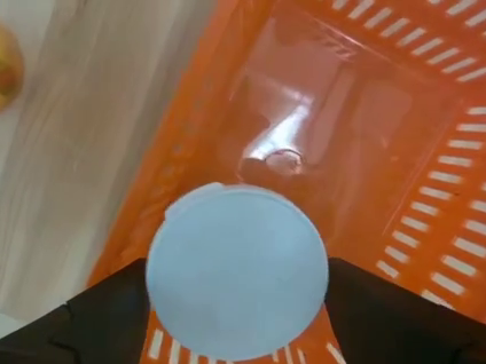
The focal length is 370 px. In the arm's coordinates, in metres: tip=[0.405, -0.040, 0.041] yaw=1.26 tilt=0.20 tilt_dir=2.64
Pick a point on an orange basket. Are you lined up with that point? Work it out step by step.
Orange basket: at (376, 107)
Spot straight below the gripper: (237, 271)
Error right in the image ~ 0.063 m
Error up in the image ~ 0.052 m
Image right, in the arm's axes = (cos(yaw), sin(yaw)) = (cos(1.26), sin(1.26)) = (0.306, 0.952)
Image up, in the arm's axes = (-sin(yaw), cos(yaw)) = (-0.952, 0.306)
Move = error right * image right + error up * image up = 0.063 * (0.306, 0.952) + 0.052 * (-0.952, 0.306) = (-0.030, 0.076) m
New position = tip + move = (0.405, -0.040) + (-0.030, 0.076) = (0.375, 0.036) m
Distance to move = sqrt((-0.030)**2 + 0.076**2) = 0.082 m
Lined up (within 0.02 m)? 0.082 >= 0.02, so no
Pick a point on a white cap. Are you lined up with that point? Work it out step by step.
White cap: at (238, 269)
Spot straight below the gripper: (237, 271)
Error right in the image ~ -0.002 m
Error up in the image ~ 0.006 m
Image right, in the arm's axes = (cos(yaw), sin(yaw)) = (cos(1.26), sin(1.26)) = (0.306, 0.952)
Image up, in the arm's axes = (-sin(yaw), cos(yaw)) = (-0.952, 0.306)
Move = error right * image right + error up * image up = -0.002 * (0.306, 0.952) + 0.006 * (-0.952, 0.306) = (-0.006, 0.000) m
New position = tip + move = (0.405, -0.040) + (-0.006, 0.000) = (0.399, -0.040) m
Distance to move = sqrt((-0.006)**2 + 0.000**2) = 0.006 m
Lined up (within 0.02 m)? 0.006 < 0.02, so yes
